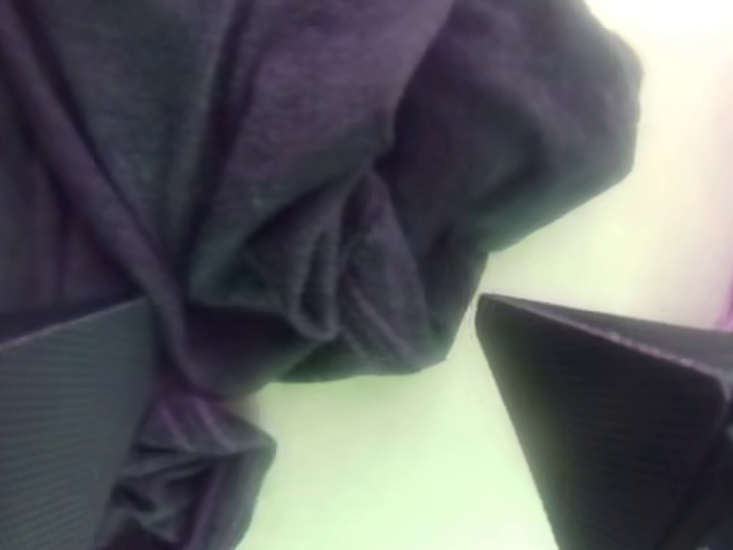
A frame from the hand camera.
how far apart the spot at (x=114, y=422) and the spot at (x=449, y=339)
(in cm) The distance is about 7.2 centimetres.
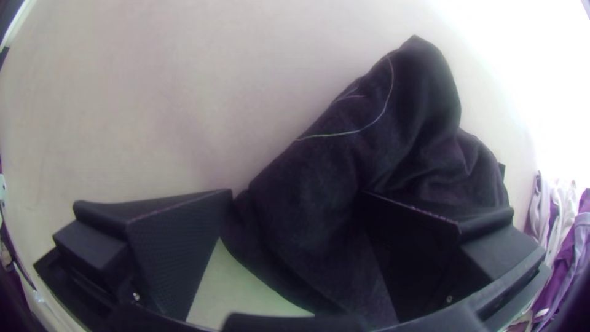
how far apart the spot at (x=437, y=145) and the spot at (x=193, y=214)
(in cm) The distance is about 10.7 centimetres.
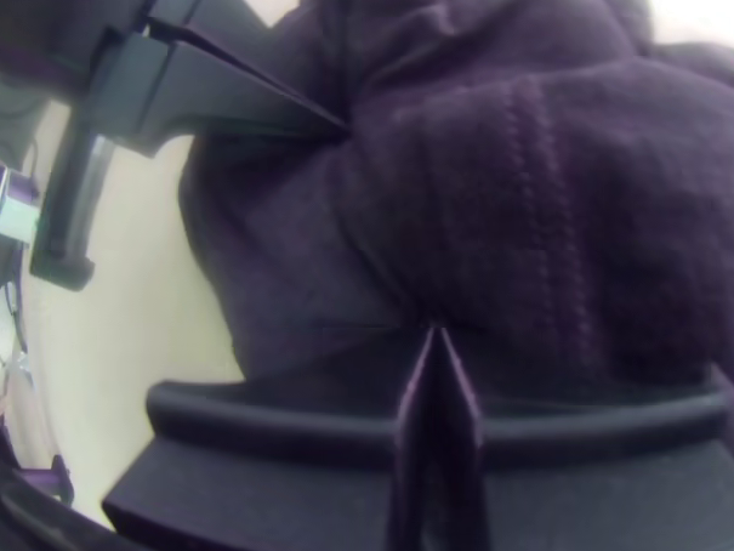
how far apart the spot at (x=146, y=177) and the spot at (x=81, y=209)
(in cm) The distance is about 16.1 centimetres.
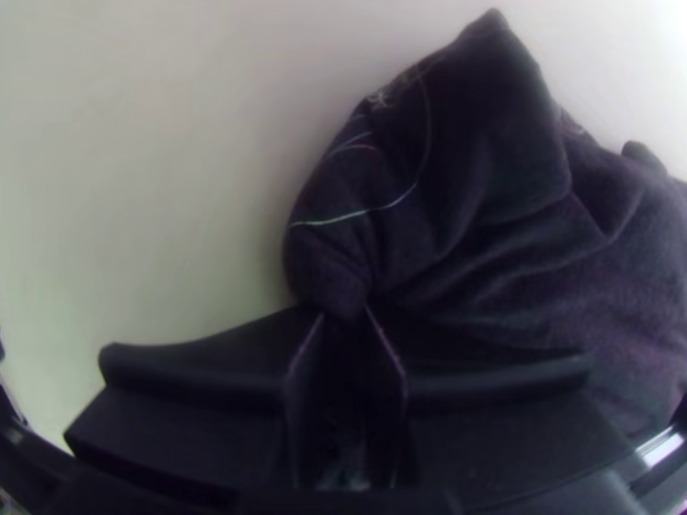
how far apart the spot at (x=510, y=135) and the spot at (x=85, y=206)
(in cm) The distance is about 15.6 centimetres.
